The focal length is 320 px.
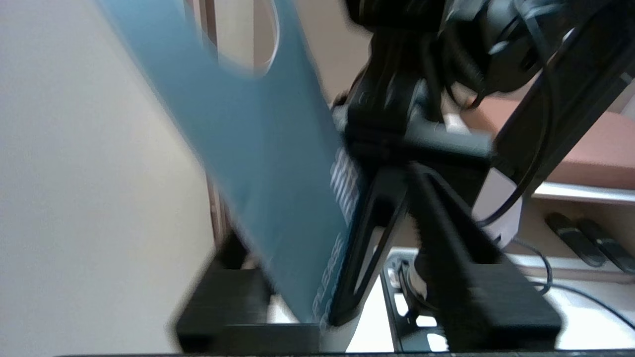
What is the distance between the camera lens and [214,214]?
94.6 centimetres

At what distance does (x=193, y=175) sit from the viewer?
749 mm
